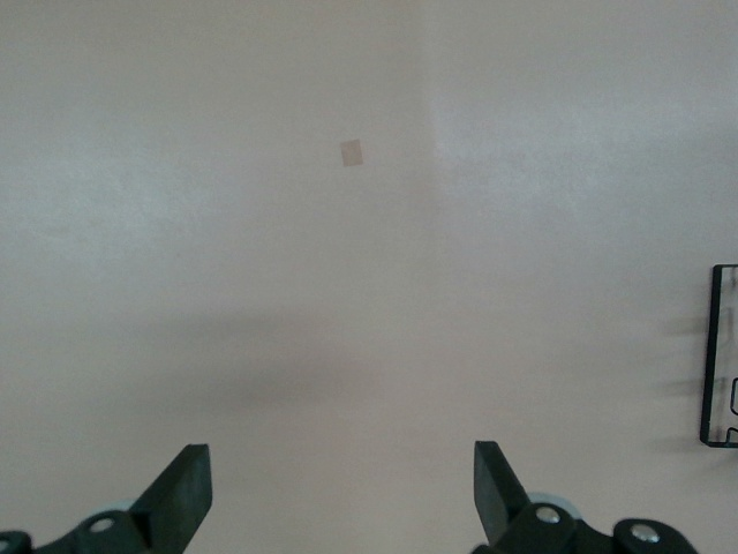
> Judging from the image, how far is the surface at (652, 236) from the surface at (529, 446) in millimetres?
301 mm
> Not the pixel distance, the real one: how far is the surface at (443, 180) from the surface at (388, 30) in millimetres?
186 mm
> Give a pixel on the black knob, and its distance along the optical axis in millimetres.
no black knob visible
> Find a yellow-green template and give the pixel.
yellow-green template not visible
